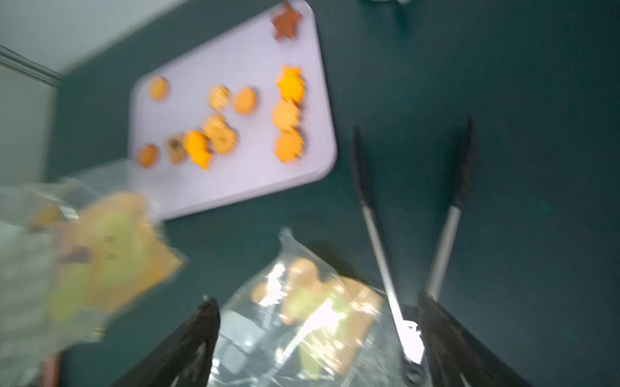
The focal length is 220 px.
The camera depth at the spot at x=352, y=81 is 29.8 cm.
Between the spot at x=496, y=312 and the spot at x=229, y=296, the object deeper in the scene is the spot at x=229, y=296.
The direct distance between the spot at x=352, y=81 and the spot at x=496, y=312 works out to 28.9 cm.
The estimated depth of the spot at x=333, y=356 from the camera is 24.4 cm.
Looking at the spot at x=448, y=79 and the spot at x=204, y=70, the one further back is the spot at x=204, y=70.
The photo places the spot at x=251, y=363 at a depth of 27.7 cm.
Taking depth into account, the spot at x=448, y=79 and the spot at x=333, y=356 are 32.4 cm apart.
